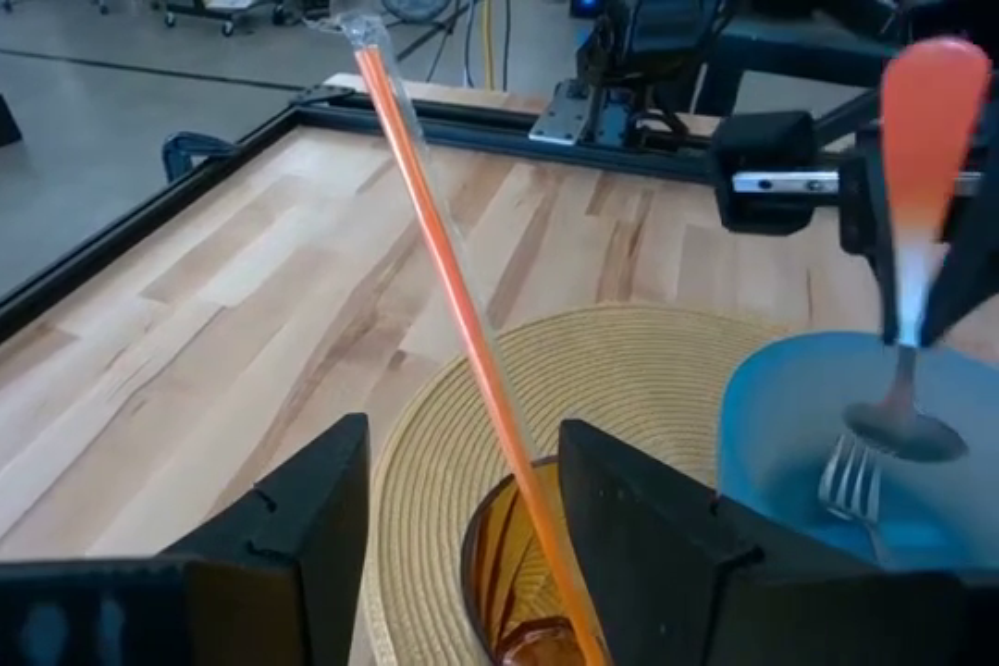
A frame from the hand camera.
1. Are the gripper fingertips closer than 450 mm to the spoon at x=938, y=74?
yes
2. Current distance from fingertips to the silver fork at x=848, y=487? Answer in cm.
Around 33.7 cm, I'd say.
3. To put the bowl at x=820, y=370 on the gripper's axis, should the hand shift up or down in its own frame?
It's down.
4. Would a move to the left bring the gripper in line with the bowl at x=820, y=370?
no
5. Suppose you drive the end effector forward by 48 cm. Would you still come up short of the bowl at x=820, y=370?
no
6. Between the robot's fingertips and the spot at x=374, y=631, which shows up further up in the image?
The robot's fingertips are further up in the image.
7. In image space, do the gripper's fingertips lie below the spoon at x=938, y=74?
Yes.
